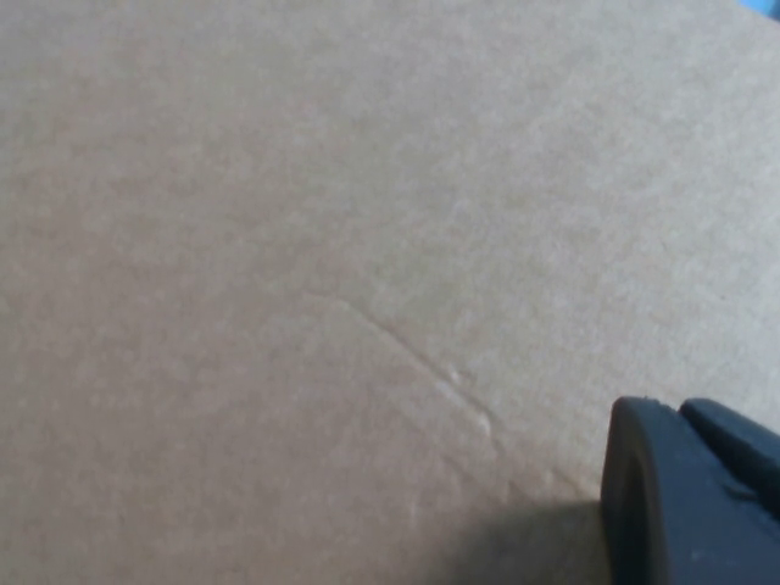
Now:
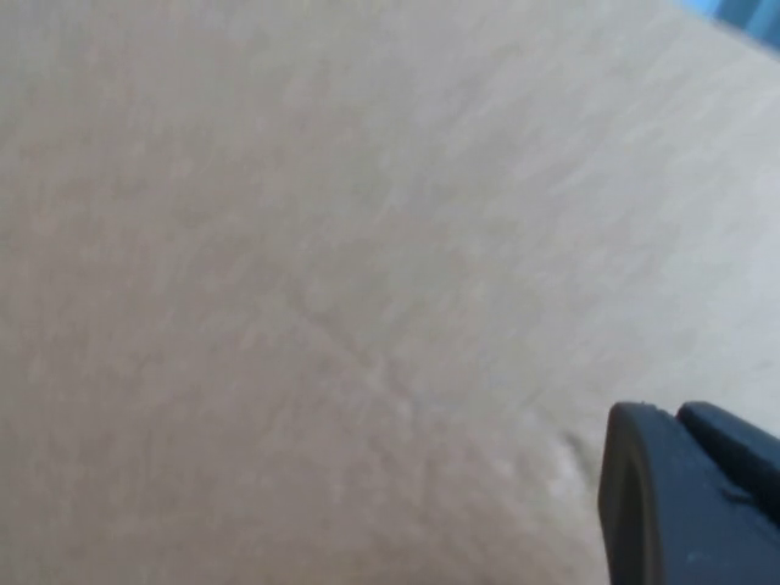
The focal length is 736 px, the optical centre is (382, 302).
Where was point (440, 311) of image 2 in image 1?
[517, 320]
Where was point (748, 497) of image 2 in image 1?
on the gripper
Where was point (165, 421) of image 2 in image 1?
[222, 430]
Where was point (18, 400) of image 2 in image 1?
[65, 405]
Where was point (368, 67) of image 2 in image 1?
[430, 74]
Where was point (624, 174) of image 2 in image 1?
[706, 183]
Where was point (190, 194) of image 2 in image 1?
[248, 196]
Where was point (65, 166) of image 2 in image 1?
[118, 166]
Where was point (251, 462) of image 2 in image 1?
[317, 477]
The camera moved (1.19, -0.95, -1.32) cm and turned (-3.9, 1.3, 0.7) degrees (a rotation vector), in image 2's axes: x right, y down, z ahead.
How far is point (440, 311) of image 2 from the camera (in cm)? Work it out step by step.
Match in image 1: (517, 320)
Lens distortion: small
With the camera's turn undone = (517, 320) rotated by (3.9, -1.3, -0.7) degrees = (500, 268)
Parallax in x = 500 − 440 = 60 px
Pixels from centre = 500 − 382 = 118 px
Depth = (focal length × move right − pixels from centre × move ahead) / parallax = (736 × 1.19 − 118 × (-1.32)) / 60 = (875.84 − (-155.76)) / 60 = 1031.6 / 60 = 17.2 cm
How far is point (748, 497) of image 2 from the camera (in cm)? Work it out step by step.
Match in image 1: it moves with the camera, so can't triangulate
Depth ≈ 8.5 cm
